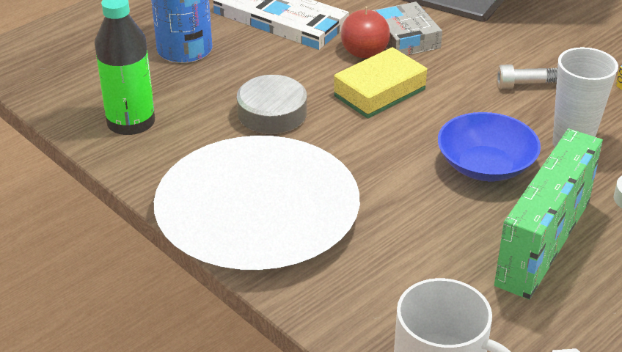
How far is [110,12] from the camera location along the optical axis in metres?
1.18

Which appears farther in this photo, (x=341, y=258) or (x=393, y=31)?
(x=393, y=31)

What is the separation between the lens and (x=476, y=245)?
1.12 m

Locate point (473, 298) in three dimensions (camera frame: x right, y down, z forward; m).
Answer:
(0.149, 0.112, 0.967)

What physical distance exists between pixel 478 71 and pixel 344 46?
178mm

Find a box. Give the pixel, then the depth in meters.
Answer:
(411, 28), 1.402 meters

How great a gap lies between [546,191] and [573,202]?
5.2 centimetres

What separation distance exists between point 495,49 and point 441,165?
266mm

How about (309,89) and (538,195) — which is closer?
(538,195)

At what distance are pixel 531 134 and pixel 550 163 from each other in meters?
0.14

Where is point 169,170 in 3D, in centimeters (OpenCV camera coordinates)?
(-15.8, -0.6, 118.2)

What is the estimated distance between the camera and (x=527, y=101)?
132.2cm

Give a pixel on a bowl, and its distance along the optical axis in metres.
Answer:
[488,146], 1.245 metres

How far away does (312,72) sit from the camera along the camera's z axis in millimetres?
1373

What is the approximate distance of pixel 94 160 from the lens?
1.23 m

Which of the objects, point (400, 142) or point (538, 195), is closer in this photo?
point (538, 195)

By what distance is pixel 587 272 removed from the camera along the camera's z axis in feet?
3.57

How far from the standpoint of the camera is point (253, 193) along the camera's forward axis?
1.18 metres

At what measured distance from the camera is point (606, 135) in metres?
1.27
